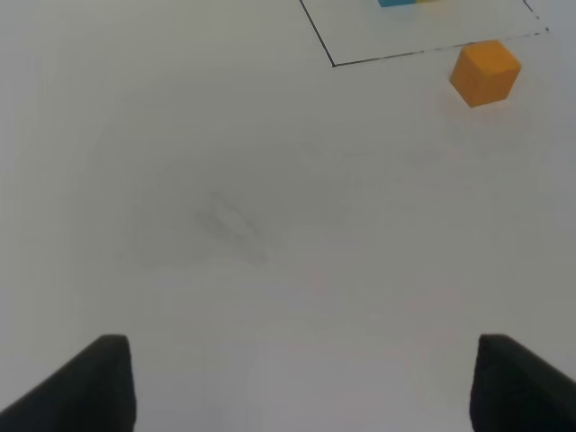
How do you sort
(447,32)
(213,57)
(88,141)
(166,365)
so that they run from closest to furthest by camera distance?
1. (166,365)
2. (88,141)
3. (213,57)
4. (447,32)

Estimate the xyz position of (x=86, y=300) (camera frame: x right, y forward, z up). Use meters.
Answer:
(-0.139, 0.371, -0.054)

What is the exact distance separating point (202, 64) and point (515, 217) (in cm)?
30.6

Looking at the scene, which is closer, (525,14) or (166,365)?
(166,365)

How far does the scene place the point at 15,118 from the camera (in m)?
0.458

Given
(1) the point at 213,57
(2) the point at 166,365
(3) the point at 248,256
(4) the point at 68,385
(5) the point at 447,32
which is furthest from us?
(5) the point at 447,32

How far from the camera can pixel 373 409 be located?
341mm

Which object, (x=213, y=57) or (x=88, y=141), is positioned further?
(x=213, y=57)

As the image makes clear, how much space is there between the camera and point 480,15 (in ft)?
1.892

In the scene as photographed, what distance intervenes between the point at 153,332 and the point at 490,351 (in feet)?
0.934

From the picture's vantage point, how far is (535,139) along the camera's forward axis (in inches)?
18.94

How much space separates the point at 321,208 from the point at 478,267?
0.407ft

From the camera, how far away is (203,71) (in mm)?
505

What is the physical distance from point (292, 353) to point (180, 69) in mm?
287

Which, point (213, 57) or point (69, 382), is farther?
point (213, 57)

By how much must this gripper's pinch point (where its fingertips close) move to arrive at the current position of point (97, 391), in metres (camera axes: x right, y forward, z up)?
(-0.039, -0.023, -0.001)

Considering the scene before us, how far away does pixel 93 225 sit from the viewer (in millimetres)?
405

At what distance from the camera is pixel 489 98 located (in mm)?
497

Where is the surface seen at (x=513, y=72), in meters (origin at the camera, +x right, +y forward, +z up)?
(0.191, 0.477, 0.127)

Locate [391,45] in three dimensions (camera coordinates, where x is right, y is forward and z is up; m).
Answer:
(0.098, 0.542, 0.172)

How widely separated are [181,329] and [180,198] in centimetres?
10.9

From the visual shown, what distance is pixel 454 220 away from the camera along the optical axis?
0.427 metres

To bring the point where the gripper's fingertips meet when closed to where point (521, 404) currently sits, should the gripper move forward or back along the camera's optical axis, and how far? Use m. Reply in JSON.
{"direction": "back", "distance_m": 0.023}

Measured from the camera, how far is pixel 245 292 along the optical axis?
1.249 feet

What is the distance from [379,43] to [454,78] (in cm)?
8.4

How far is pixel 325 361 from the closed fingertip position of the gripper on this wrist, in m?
0.242

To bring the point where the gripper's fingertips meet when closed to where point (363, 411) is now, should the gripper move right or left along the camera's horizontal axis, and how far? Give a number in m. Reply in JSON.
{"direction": "right", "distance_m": 0.040}
